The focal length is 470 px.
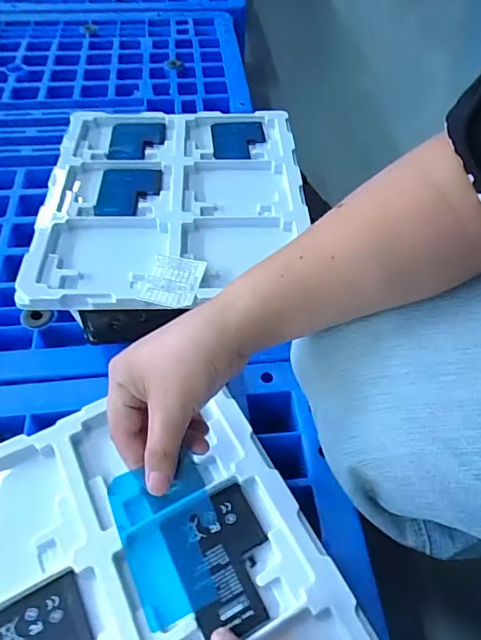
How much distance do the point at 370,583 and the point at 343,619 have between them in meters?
0.04

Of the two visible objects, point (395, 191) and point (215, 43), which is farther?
point (215, 43)

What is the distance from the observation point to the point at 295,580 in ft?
1.06

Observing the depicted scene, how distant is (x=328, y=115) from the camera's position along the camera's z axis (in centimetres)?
184.5

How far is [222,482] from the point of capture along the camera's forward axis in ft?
1.18

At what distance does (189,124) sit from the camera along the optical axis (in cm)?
60.3

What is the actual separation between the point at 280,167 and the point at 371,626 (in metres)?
0.45

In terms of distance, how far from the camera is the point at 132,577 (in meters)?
0.32

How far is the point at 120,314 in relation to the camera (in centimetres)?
42.7

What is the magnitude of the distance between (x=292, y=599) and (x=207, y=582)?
5.9 centimetres

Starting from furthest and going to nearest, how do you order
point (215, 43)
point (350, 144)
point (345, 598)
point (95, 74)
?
point (350, 144)
point (215, 43)
point (95, 74)
point (345, 598)

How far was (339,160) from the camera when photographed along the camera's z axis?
80.36 inches

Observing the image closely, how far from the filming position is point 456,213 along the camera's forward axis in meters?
0.26

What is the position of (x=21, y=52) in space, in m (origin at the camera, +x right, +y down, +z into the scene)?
(-0.361, -0.441, 0.770)

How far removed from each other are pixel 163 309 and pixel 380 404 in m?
0.21

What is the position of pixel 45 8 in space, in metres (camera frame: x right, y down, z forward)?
(-0.354, -0.567, 0.850)

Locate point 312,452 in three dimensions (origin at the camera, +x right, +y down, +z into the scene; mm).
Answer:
(61, 111, 392)

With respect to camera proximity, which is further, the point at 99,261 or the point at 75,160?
the point at 75,160

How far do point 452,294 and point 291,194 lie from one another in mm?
257

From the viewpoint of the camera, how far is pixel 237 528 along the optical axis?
34.6cm

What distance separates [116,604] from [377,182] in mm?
324

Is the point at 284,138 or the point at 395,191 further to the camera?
the point at 284,138

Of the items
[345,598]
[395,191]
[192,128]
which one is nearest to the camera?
[395,191]
